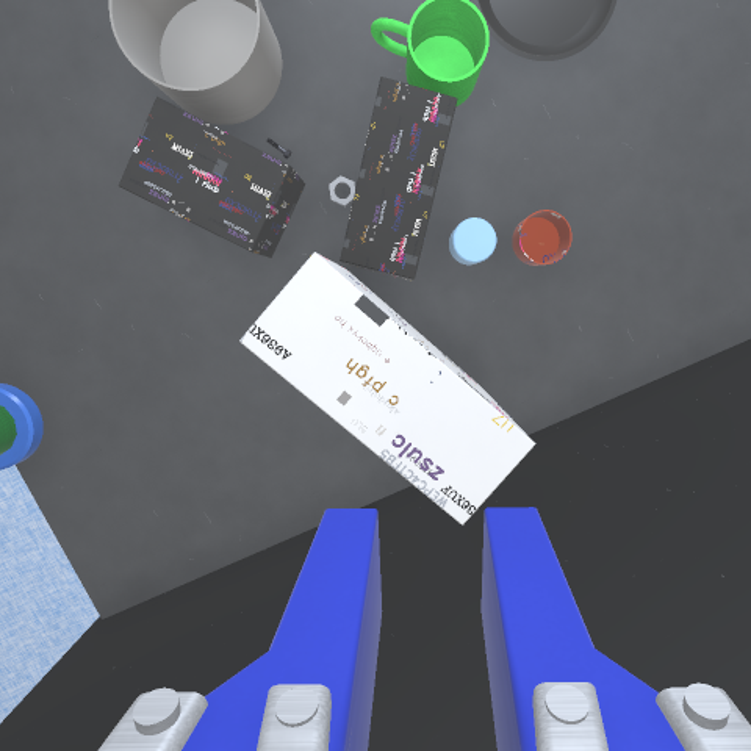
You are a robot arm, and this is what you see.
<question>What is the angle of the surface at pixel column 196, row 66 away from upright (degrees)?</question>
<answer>90°.</answer>
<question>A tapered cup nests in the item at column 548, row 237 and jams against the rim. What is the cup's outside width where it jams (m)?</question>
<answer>0.051 m.</answer>
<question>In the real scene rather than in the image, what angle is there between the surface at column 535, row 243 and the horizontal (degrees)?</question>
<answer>0°.</answer>
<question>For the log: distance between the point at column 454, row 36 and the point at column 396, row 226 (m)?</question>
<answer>0.214 m.</answer>
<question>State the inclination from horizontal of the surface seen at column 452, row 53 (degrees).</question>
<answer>0°.</answer>
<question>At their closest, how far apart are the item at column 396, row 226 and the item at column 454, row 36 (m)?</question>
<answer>0.009 m.</answer>
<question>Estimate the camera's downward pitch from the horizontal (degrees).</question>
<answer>82°.</answer>
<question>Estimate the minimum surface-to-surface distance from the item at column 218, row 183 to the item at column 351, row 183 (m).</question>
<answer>0.025 m.</answer>
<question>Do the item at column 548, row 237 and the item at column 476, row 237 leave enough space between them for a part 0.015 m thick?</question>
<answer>Yes.</answer>
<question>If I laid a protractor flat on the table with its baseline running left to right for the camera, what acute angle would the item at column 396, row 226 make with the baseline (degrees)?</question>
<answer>77°.</answer>
